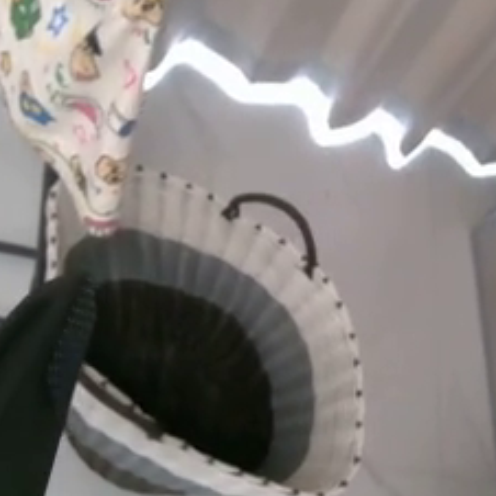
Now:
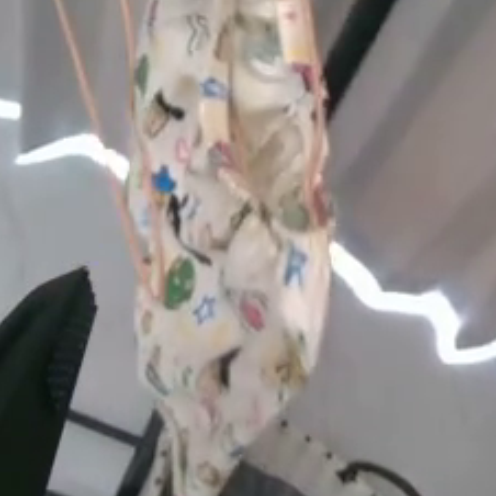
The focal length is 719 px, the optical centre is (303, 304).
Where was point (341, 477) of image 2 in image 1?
[226, 217]
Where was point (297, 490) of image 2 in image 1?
[191, 247]
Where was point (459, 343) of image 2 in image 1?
[332, 123]
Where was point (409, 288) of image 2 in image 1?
[275, 76]
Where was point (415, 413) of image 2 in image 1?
[300, 194]
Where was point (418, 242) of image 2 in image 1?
[271, 19]
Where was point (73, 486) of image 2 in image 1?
out of view
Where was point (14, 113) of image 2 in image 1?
out of view
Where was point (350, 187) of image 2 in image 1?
out of view
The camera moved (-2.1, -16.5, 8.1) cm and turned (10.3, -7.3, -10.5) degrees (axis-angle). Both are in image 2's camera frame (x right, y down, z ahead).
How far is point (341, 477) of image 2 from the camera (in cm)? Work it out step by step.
Same point in image 1: (226, 217)
Lens distortion: small
Without the rotation = (226, 217) rotated by (-10.3, 7.3, 10.5) degrees = (323, 342)
Parallax in y = 342 - 477 = -135 px
Pixels from centre = 342 - 304 = 38 px
Depth = (focal length · move down - pixels from centre · move ahead) / parallax = (719 · (-16.5) - 38 · 8.1) / (-135) = (-11863.5 - 307.8) / (-135) = -12171.3 / (-135) = 90.2 cm
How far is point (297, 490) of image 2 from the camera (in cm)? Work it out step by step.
Same point in image 1: (191, 247)
Lens distortion: small
Without the rotation = (191, 247) rotated by (-10.3, 7.3, 10.5) degrees = (284, 365)
Parallax in y = 365 - 490 = -125 px
Pixels from centre = 365 - 304 = 61 px
Depth = (focal length · move down - pixels from centre · move ahead) / parallax = (719 · (-16.5) - 61 · 8.1) / (-125) = (-11863.5 - 494.1) / (-125) = -12357.6 / (-125) = 98.9 cm
